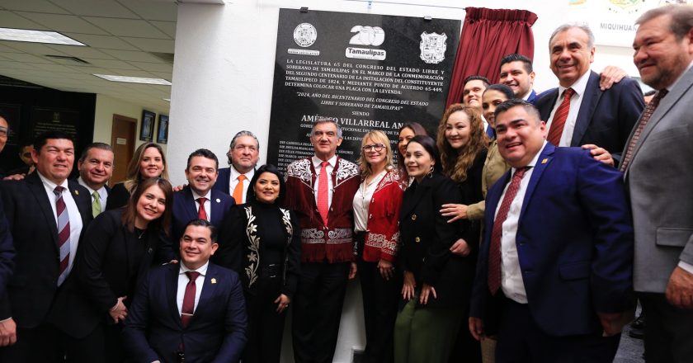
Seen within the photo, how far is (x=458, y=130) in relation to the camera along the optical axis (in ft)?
8.69

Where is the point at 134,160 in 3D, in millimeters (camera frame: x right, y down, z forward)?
(-1408, -140, 3053)

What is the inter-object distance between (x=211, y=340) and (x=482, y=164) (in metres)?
1.78

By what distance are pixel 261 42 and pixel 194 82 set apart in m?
0.62

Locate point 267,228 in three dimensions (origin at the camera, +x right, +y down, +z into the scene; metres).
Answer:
(-0.49, 0.29, 2.85)

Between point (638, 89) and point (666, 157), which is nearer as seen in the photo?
point (666, 157)

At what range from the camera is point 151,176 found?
2992 mm

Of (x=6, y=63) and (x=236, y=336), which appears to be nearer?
(x=236, y=336)

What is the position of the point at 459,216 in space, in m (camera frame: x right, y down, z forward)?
(0.61, 0.19, 2.48)

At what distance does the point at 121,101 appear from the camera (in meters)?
12.2

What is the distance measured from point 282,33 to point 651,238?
286 centimetres

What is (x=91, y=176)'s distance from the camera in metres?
2.99

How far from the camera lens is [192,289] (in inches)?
98.3

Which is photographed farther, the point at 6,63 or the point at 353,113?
the point at 6,63

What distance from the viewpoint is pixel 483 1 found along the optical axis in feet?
11.6

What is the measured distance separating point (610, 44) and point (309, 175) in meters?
4.81

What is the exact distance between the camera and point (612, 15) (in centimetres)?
580

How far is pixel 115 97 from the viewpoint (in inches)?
459

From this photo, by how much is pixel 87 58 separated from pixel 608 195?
7906 mm

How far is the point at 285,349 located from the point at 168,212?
4.78 ft

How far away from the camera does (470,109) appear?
269 centimetres

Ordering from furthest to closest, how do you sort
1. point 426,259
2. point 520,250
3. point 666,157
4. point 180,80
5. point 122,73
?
point 122,73, point 180,80, point 426,259, point 520,250, point 666,157

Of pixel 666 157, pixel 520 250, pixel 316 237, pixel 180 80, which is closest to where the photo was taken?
pixel 666 157
